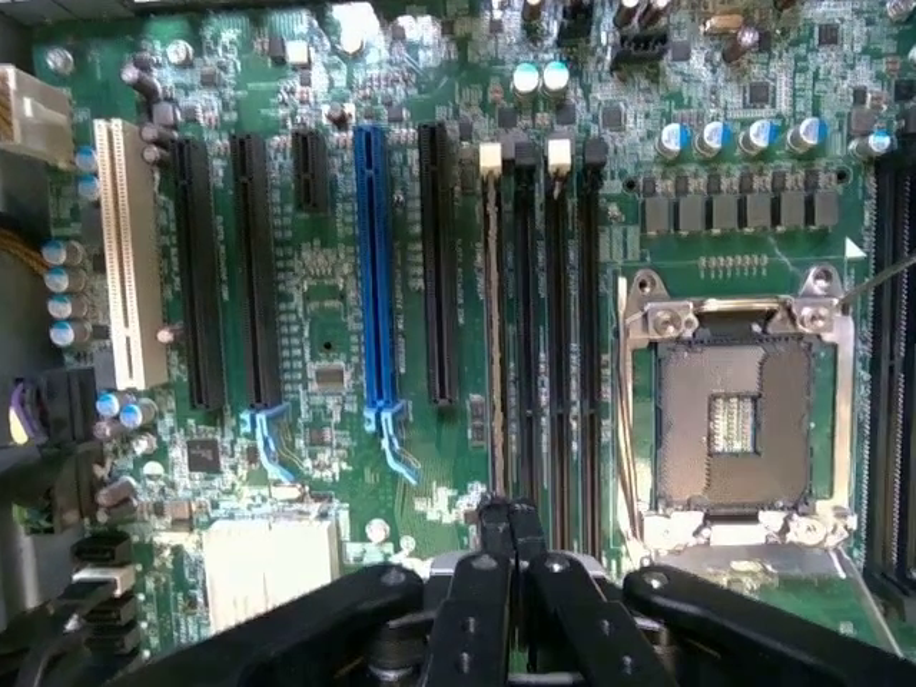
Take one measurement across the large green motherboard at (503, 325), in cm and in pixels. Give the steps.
Real span: about 23.3 cm
Edge pixels: (163, 327), (869, 323)
Span in pixels = sqrt((869 - 163)^2 + (327 - 323)^2) = 706 px
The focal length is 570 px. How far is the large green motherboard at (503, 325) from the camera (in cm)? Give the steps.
Distance from the camera = focal length * real span / span in pixels = 570 * 23.3 / 706 = 18.8 cm
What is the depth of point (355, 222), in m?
0.188
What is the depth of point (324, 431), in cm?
19.4
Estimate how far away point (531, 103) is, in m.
0.181
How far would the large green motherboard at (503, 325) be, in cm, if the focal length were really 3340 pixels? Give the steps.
Distance from the camera = focal length * real span / span in pixels = 3340 * 23.3 / 706 = 110.2 cm
